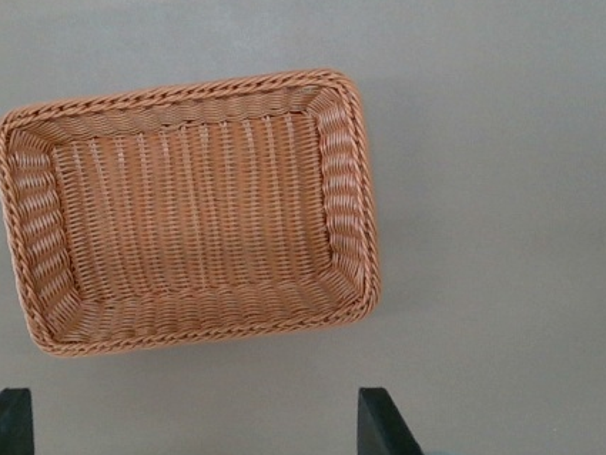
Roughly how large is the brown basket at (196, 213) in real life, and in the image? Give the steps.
Real size: about 33.0 cm
Edges: (8, 234), (371, 192)
Size in pixels = sqrt((371 - 8)^2 + (234 - 192)^2) = 365 px
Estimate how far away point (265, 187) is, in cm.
56.5
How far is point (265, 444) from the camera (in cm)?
61.1
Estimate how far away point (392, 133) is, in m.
0.566
